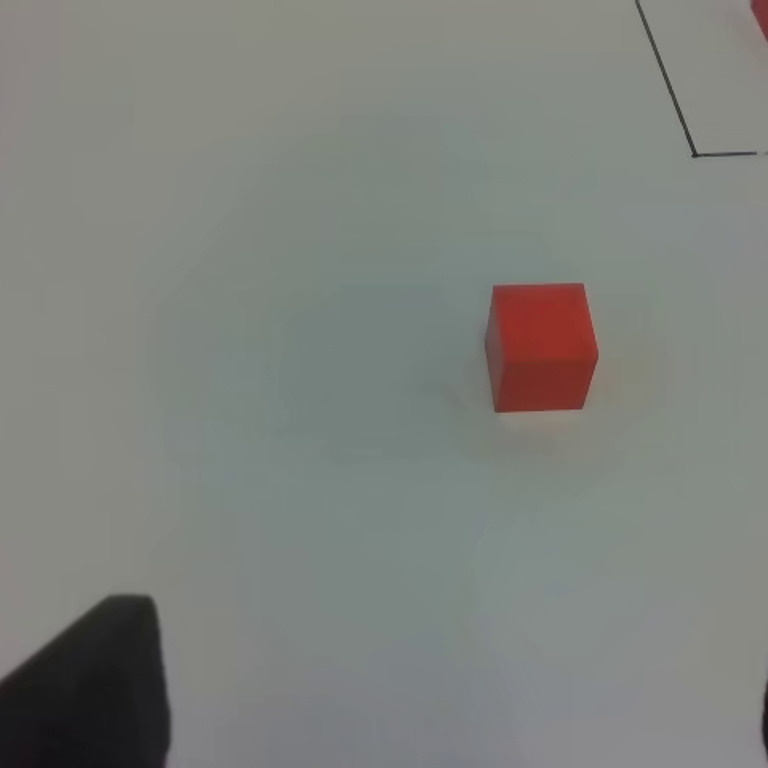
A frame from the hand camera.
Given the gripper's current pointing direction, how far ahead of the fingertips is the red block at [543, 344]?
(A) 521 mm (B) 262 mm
(B)
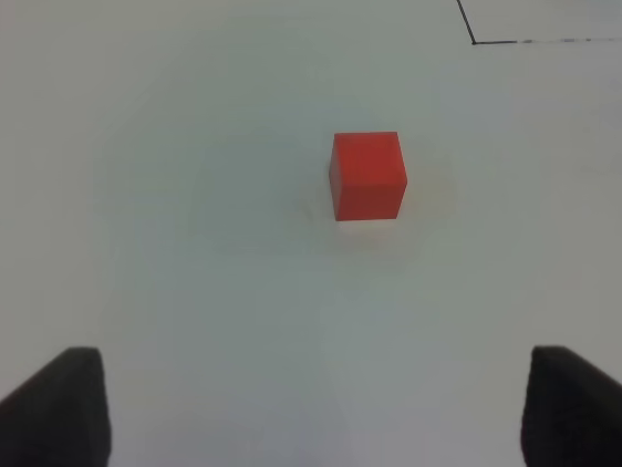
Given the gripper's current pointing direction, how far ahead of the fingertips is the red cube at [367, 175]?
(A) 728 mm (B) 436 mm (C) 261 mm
(C)
